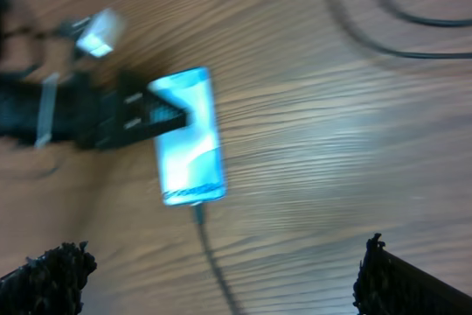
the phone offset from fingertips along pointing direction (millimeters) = 241
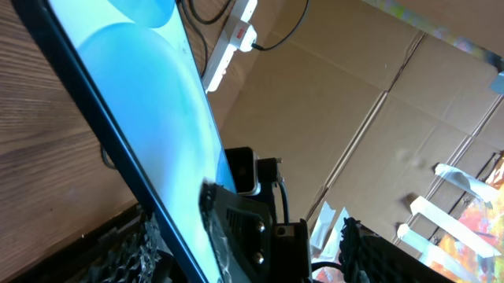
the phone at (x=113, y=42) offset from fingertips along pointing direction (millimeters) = 10
